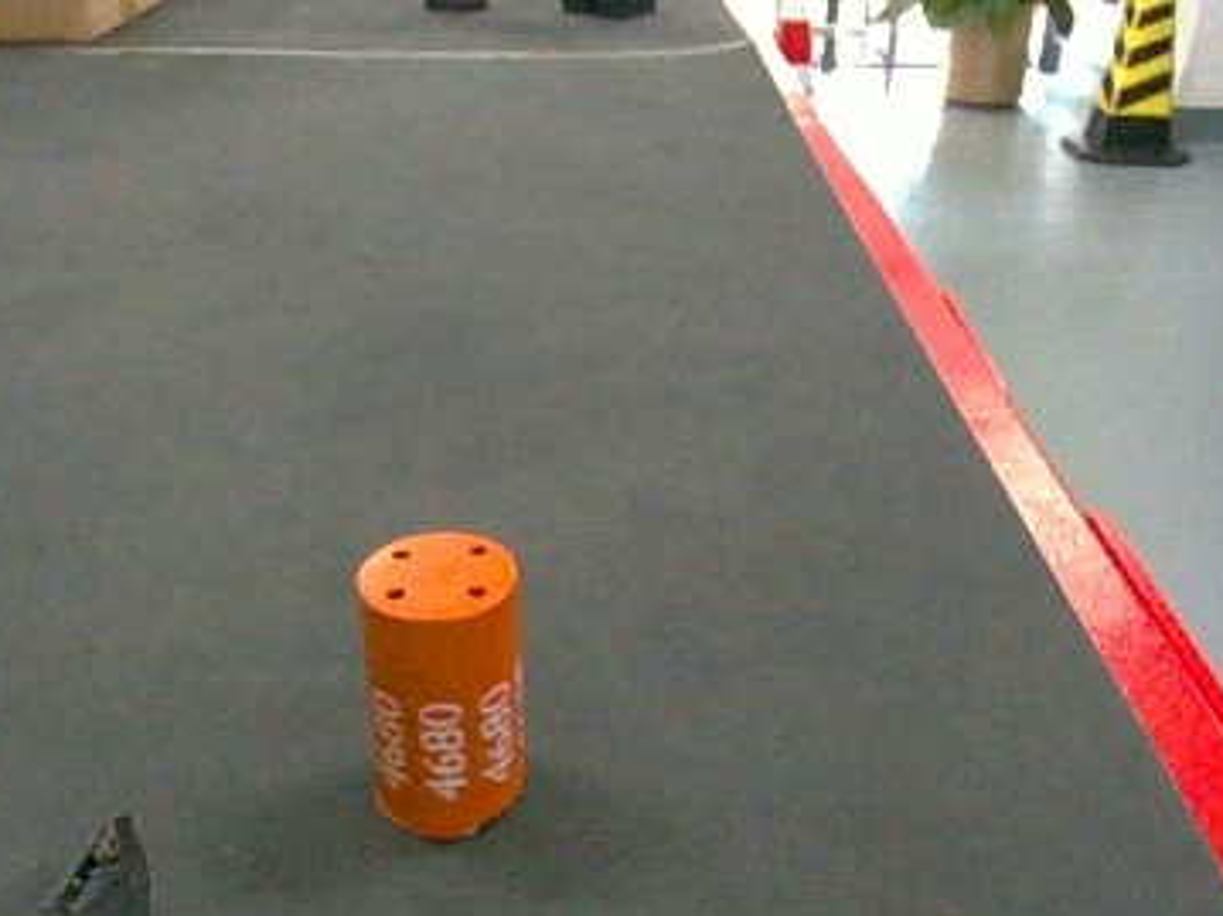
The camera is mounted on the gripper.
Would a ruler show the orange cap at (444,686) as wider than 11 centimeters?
No.
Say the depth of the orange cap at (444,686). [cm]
Around 37.8 centimeters.
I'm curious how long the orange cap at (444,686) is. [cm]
Around 9.0 centimeters.
